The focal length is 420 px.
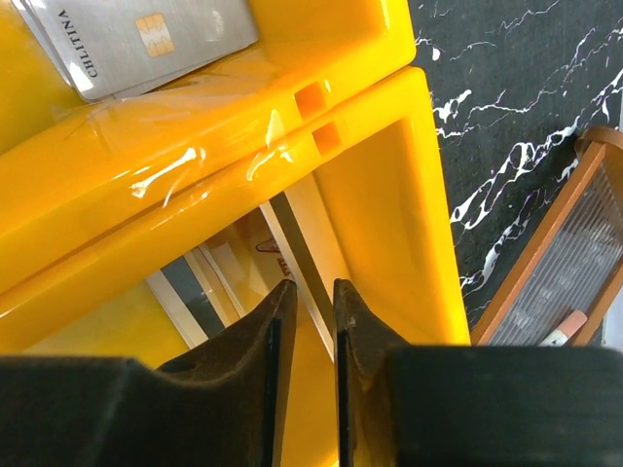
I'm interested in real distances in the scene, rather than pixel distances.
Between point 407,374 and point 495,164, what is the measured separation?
26.0 centimetres

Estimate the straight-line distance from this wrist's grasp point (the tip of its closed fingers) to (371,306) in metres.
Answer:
0.066

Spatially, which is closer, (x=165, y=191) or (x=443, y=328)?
(x=165, y=191)

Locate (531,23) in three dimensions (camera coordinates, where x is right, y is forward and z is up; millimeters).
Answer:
(129, 240, 123)

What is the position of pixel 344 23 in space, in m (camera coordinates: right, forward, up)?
(0.009, 0.108, 0.054)

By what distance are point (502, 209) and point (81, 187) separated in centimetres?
27.1

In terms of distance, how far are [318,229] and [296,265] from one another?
3.7 cm

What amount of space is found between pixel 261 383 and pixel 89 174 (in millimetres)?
53

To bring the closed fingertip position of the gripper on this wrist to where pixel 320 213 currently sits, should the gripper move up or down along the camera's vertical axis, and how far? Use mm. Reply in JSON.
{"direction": "up", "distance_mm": 28}

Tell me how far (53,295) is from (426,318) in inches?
5.06

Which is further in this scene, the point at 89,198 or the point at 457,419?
the point at 89,198

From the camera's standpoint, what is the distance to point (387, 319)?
196mm

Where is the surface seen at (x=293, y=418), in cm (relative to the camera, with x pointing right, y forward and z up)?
(-0.7, 16.0, -7.1)

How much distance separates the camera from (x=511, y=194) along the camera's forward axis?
284 millimetres

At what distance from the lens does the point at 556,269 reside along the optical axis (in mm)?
340

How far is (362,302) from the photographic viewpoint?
0.378 ft

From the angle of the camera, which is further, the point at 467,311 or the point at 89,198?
the point at 467,311

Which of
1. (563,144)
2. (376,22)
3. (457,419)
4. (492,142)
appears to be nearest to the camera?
(457,419)

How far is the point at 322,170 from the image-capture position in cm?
17.1

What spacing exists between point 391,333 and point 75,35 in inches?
4.67

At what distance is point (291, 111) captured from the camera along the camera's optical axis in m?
0.095

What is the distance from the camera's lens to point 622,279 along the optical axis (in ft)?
1.268

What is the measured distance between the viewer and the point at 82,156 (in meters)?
0.090

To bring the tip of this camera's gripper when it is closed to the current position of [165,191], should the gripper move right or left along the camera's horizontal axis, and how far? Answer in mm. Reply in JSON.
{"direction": "left", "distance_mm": 30}

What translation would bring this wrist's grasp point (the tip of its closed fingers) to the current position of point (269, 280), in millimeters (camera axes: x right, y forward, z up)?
(-19, 36, -2)

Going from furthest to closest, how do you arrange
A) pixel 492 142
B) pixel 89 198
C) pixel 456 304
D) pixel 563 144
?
pixel 563 144
pixel 492 142
pixel 456 304
pixel 89 198

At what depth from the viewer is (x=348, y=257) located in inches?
7.80
